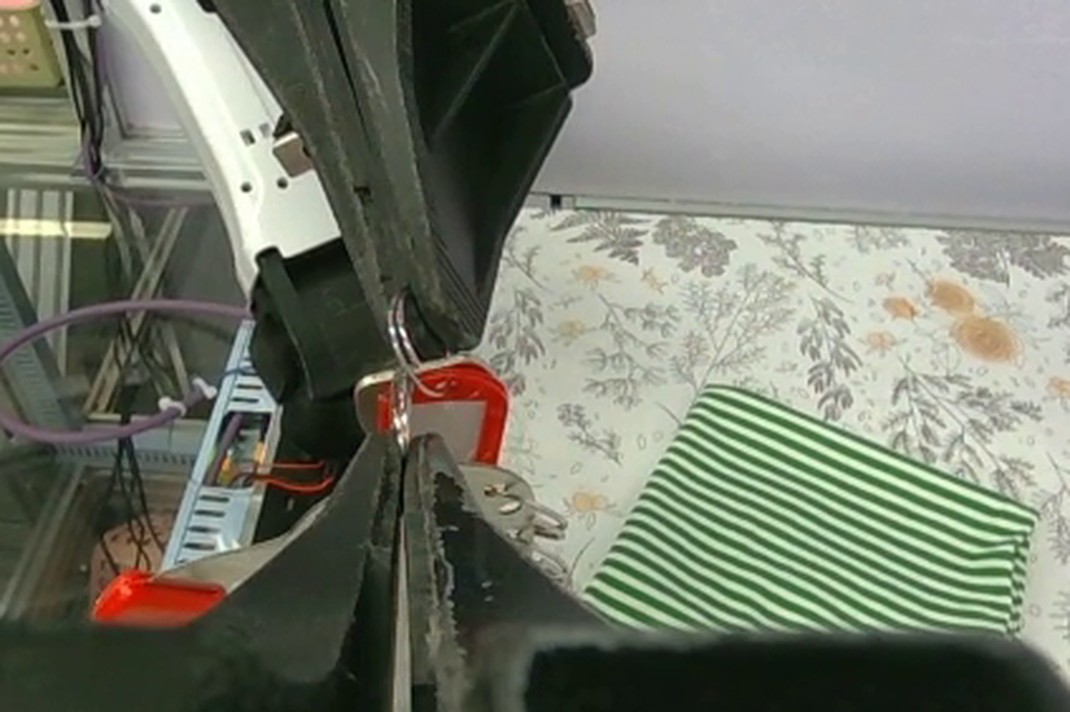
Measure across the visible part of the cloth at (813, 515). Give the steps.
Real size ≈ 20.2 cm
Edge pixels: (637, 505), (1030, 528)
Apparent size = √((1030 - 637)² + (528 - 505)²) = 394 px
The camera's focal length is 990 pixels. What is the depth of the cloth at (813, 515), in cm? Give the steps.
Distance = focal length · real size / apparent size = 990 · 20.2 / 394 = 50.8 cm
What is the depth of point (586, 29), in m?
0.21
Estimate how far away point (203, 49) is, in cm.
49.9
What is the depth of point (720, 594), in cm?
50.9
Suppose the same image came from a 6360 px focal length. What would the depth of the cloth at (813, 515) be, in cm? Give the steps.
Distance = focal length · real size / apparent size = 6360 · 20.2 / 394 = 326.1 cm
